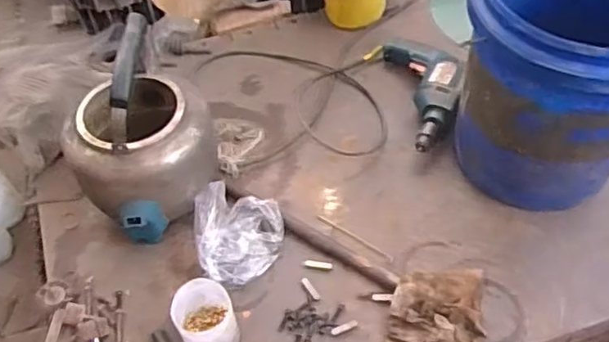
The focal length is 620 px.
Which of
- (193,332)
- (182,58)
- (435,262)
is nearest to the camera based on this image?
(193,332)

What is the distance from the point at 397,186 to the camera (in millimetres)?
1040

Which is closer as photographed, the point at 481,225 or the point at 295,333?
the point at 295,333

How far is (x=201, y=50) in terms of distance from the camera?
121.4 centimetres

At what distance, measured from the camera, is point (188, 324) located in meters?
0.80

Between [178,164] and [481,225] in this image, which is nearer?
[178,164]

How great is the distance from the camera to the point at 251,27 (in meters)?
1.25

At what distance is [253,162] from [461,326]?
423 mm

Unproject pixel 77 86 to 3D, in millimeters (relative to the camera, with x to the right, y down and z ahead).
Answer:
(-396, -146, 1094)

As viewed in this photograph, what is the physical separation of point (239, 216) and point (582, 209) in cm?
52.7

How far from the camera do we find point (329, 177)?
101.9cm

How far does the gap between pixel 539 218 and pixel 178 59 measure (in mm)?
704

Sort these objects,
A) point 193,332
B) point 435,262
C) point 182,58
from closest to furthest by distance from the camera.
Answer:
1. point 193,332
2. point 435,262
3. point 182,58

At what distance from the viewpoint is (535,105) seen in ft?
2.58

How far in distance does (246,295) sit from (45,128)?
0.46 meters

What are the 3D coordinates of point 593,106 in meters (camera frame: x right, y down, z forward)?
(0.345, -0.075, 0.759)

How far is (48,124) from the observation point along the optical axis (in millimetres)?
1044

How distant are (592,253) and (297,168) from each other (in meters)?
0.47

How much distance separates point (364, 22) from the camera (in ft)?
4.01

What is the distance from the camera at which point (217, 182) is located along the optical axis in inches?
36.91

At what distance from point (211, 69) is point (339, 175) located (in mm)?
361

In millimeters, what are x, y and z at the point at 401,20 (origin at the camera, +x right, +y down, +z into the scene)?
(189, -293, 1249)
